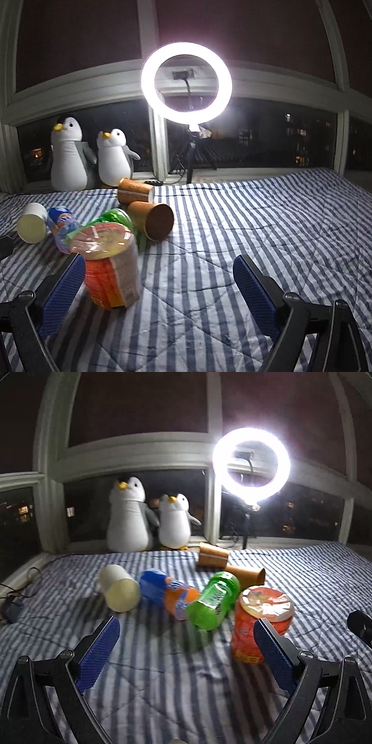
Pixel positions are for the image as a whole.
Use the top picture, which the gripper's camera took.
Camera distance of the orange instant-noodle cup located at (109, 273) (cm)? 19 centimeters
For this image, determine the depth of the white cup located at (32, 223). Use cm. 33 centimeters
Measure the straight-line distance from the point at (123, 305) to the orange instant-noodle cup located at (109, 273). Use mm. 67 millimeters
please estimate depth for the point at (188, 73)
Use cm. 58 centimeters
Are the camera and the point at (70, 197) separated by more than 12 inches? yes
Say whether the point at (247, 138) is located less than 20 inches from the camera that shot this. no
